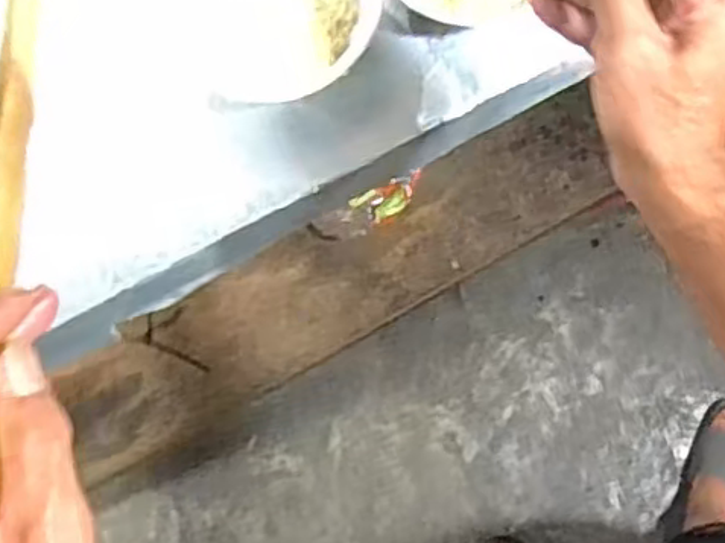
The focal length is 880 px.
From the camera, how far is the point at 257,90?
0.684m

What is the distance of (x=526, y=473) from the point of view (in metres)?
1.358

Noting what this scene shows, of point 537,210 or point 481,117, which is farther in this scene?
point 537,210

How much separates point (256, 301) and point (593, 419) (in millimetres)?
549

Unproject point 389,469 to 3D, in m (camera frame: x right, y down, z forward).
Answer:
(0.047, 0.304, 1.414)

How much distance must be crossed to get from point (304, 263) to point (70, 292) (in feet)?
2.139

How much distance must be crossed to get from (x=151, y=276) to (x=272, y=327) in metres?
0.636

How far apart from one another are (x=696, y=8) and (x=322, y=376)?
3.673ft

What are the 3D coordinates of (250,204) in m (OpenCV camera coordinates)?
(-0.083, -0.051, 0.668)

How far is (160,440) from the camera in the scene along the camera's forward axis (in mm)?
1283

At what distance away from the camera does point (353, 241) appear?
50.27 inches

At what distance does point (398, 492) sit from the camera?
4.611ft

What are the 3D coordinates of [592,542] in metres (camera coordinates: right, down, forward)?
(0.349, 0.406, 1.349)

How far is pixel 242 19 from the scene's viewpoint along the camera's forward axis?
2.235ft

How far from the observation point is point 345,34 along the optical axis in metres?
0.651

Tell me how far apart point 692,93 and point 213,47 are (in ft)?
1.350

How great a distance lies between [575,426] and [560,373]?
0.306 ft

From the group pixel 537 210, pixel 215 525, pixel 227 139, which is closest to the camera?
pixel 227 139

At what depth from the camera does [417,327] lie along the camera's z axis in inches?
59.60

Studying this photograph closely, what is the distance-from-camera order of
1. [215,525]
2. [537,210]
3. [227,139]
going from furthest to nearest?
1. [215,525]
2. [537,210]
3. [227,139]

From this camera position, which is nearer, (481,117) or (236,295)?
(481,117)

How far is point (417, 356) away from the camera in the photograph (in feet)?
4.852

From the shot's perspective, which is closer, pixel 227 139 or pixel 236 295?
pixel 227 139
